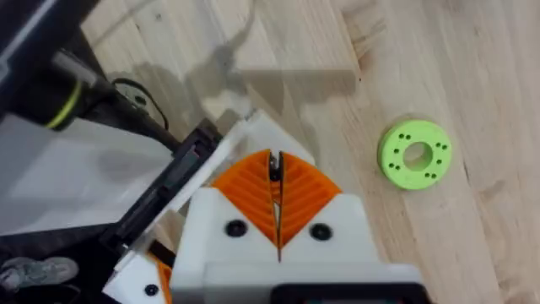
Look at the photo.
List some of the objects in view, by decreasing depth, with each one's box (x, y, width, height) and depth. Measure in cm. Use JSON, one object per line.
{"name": "gray shoe", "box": [0, 257, 78, 34], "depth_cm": 110.5}
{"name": "lime green plastic ring", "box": [378, 120, 74, 70], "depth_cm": 38.7}

